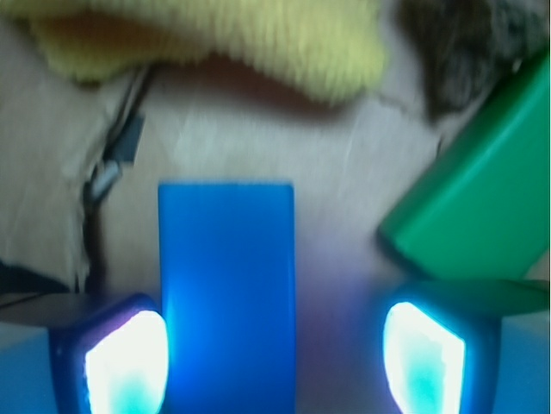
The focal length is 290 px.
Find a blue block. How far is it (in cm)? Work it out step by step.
Pixel: (228, 233)
Opposite edges: (163, 299), (295, 297)
Apparent size = sqrt((295 - 163)^2 + (299 - 297)^2) = 132 px
True size ≈ 2.9 cm
Depth = focal length * true size / apparent size = 290 * 2.9 / 132 = 6.4 cm
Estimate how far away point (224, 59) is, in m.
0.07
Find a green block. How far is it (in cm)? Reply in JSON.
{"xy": [471, 220], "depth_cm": 5.9}
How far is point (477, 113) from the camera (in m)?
0.07
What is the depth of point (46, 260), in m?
0.07
